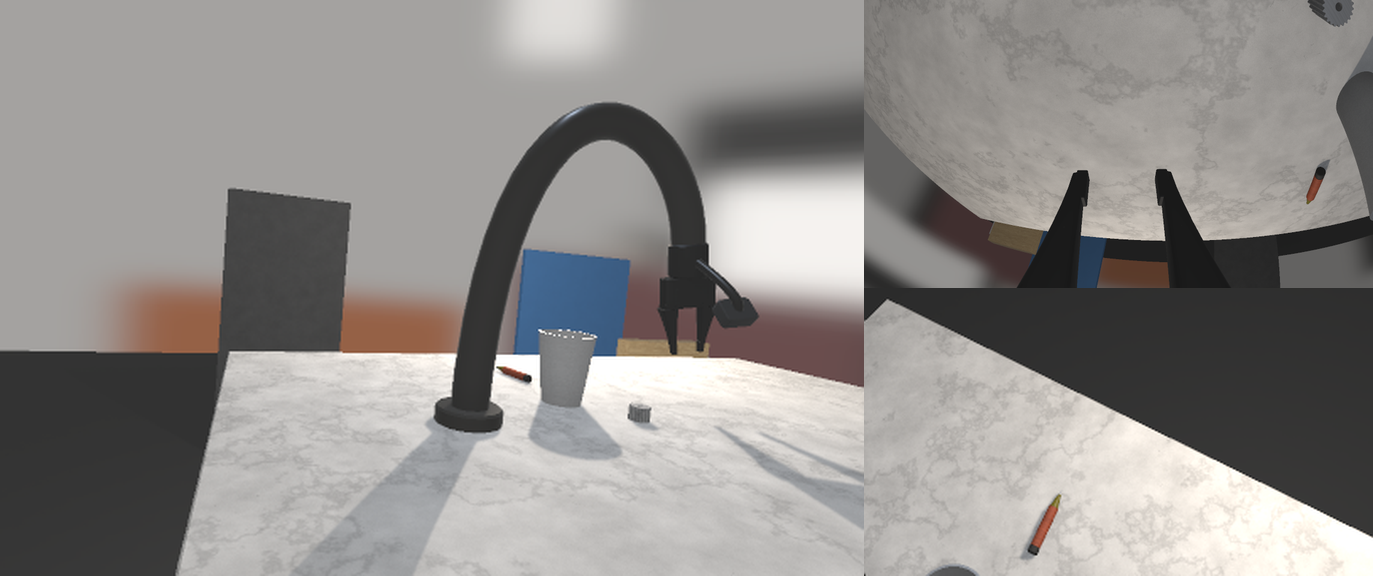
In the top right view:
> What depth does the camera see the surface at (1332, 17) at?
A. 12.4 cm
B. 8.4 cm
B.
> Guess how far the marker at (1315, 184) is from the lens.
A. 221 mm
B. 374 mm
A.
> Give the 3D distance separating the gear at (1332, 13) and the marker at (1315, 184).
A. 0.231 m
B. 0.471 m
A.
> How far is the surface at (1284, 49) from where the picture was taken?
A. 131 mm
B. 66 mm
A.
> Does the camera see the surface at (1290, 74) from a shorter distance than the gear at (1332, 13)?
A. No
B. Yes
A.
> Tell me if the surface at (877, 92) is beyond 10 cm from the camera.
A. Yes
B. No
A.
